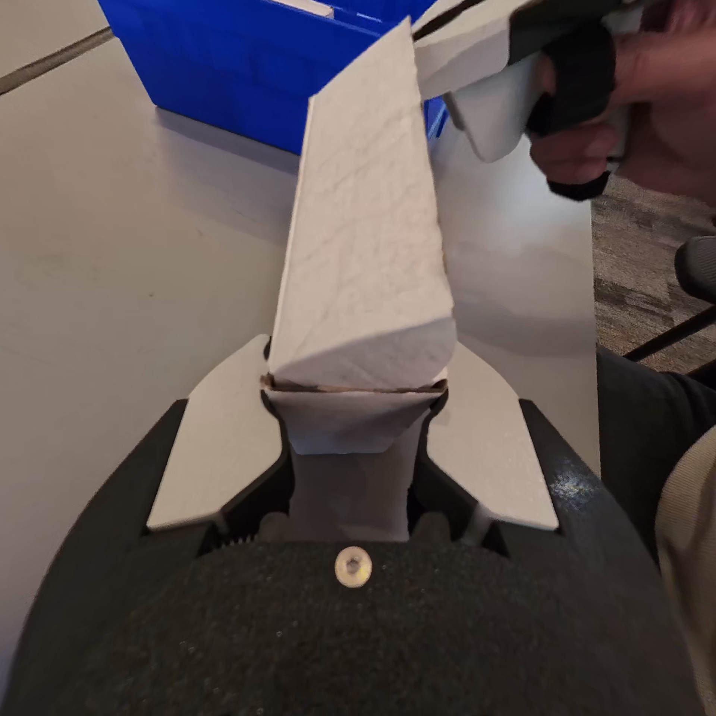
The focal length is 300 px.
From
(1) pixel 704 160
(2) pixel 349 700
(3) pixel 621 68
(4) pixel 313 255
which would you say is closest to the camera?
(2) pixel 349 700

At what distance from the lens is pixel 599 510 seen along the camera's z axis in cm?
6.1

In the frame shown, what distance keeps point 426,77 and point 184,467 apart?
0.17 metres

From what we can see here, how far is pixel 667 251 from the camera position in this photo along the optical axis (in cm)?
133.5

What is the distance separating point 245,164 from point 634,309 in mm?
1468

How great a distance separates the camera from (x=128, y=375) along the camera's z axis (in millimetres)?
183

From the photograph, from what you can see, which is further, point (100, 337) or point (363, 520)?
point (100, 337)

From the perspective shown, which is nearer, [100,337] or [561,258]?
[100,337]

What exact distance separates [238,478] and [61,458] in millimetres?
163

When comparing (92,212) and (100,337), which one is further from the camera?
(92,212)

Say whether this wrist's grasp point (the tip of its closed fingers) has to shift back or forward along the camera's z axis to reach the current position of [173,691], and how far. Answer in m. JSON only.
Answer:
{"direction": "back", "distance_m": 0.105}

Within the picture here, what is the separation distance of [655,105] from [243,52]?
27.2 cm

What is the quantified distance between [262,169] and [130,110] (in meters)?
0.16

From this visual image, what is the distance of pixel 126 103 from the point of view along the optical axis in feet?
1.00

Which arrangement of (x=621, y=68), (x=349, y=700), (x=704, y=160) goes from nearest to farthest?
1. (x=349, y=700)
2. (x=621, y=68)
3. (x=704, y=160)

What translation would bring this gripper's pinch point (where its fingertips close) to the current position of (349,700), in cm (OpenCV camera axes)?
(0.0, 5.2, -10.6)

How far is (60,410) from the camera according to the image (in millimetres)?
170

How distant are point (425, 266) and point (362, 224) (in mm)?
33

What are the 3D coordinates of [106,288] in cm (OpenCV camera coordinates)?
(-17.4, -4.8, 20.8)

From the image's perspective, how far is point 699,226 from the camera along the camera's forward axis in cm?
144.4

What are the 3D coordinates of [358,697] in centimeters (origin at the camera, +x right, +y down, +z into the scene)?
(0.0, 4.2, 3.7)

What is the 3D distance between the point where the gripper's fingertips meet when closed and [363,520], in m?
0.10

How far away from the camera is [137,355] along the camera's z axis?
0.621ft

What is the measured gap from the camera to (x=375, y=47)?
130mm

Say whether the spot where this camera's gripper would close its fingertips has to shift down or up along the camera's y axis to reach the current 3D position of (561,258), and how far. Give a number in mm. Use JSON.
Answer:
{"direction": "up", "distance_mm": 78}

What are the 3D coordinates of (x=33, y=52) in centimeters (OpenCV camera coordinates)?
(-35.5, -33.4, 32.8)

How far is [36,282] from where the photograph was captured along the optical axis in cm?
20.5
